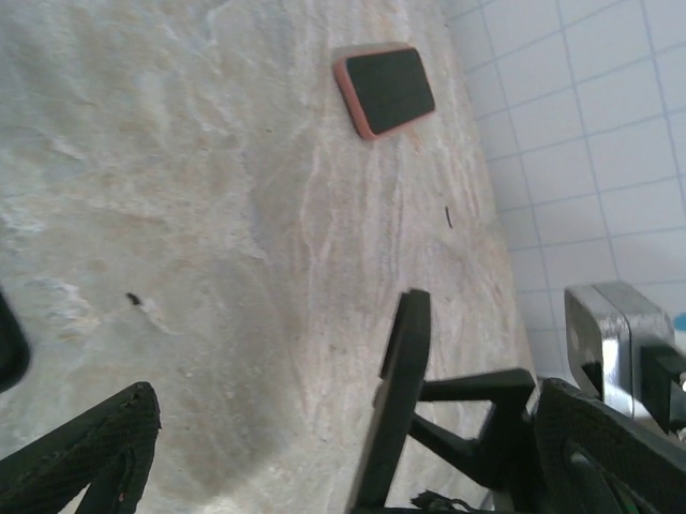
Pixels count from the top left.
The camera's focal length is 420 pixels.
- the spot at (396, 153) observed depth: 414 mm
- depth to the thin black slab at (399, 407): 136 mm
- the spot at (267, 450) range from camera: 263 mm
